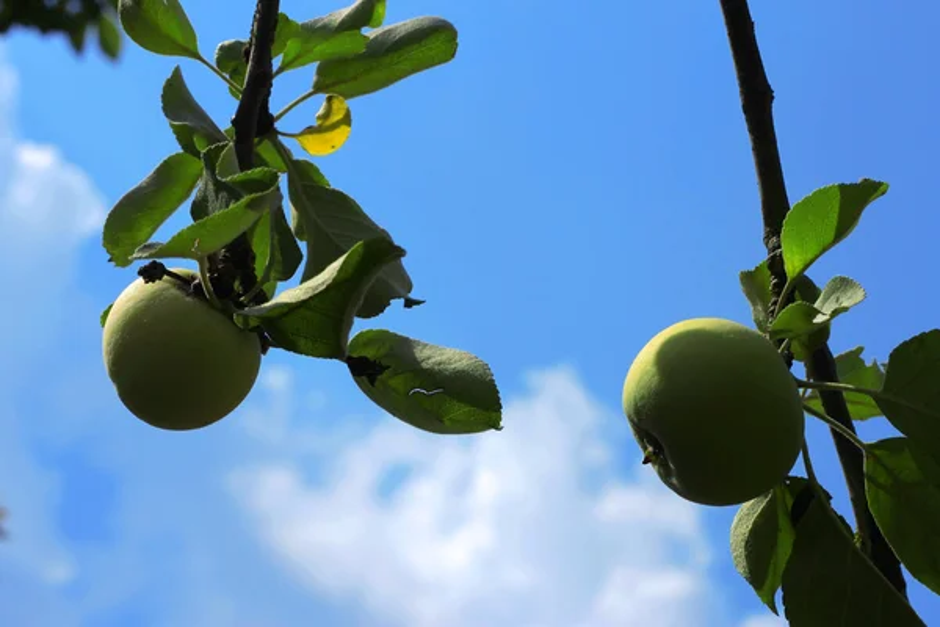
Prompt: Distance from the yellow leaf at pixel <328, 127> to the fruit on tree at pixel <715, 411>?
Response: Roughly 9.9 in

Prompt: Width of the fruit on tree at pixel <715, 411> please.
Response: Roughly 2.7 in

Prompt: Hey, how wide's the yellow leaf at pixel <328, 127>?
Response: Roughly 0.6 in

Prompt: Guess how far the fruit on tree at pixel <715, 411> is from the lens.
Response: Roughly 20.4 in

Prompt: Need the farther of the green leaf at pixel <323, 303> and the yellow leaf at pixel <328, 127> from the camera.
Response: The yellow leaf

